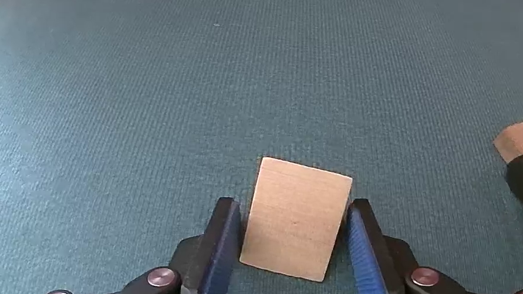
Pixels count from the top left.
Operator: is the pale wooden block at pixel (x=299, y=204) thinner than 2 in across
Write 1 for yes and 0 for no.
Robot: 1
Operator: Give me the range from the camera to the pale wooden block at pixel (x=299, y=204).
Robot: Roughly 5 in from the viewpoint.
